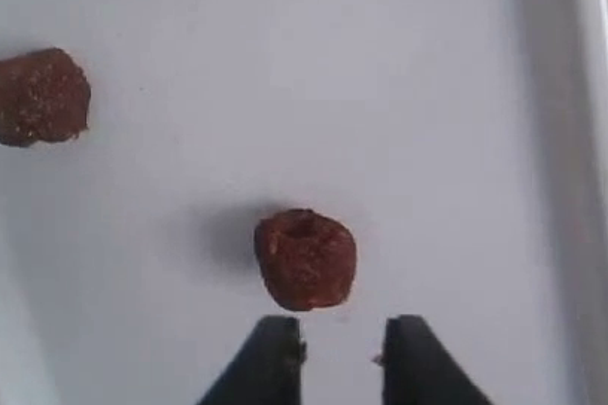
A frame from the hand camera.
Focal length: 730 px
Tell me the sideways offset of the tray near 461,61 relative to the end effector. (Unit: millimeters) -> 29 right
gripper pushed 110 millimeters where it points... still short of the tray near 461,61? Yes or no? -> No
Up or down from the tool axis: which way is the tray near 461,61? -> up
